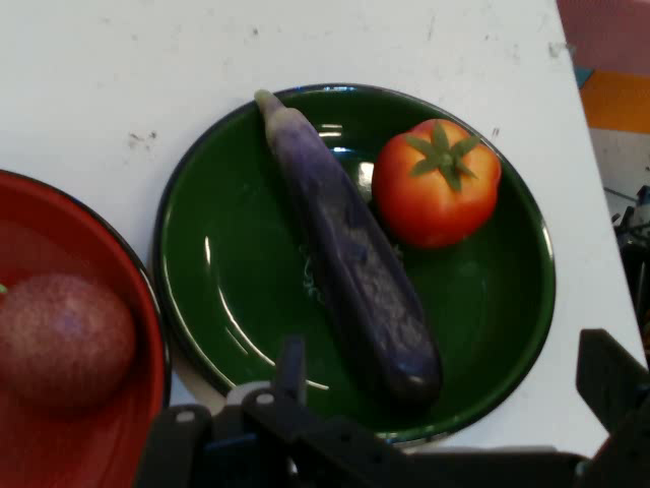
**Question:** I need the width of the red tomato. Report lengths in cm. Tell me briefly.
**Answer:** Best guess: 7.3 cm.

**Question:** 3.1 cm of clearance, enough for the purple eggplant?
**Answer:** Nope.

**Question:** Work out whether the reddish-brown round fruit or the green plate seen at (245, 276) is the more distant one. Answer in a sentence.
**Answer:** The green plate lies farther out.

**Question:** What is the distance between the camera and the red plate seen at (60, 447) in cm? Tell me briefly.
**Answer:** Looks like 30.2 cm.

